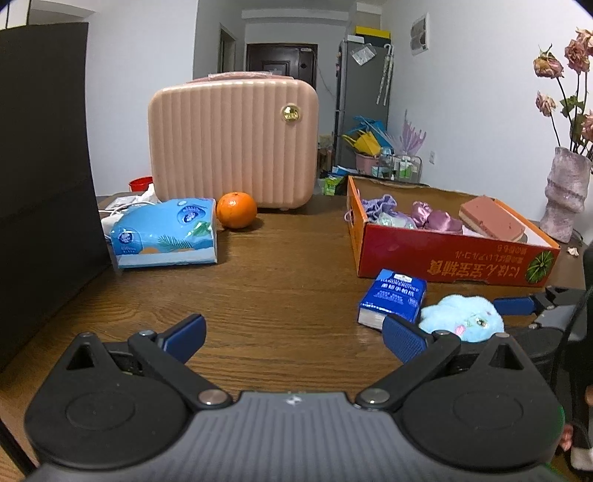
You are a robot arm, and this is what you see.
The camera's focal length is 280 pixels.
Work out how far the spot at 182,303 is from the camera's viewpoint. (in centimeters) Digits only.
26.7
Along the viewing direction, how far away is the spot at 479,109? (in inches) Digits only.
43.0
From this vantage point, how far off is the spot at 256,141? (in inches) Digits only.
16.8
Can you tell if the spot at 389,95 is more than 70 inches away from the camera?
Yes.
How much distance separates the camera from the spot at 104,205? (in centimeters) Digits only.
53.3
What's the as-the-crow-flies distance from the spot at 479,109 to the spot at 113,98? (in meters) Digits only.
3.150
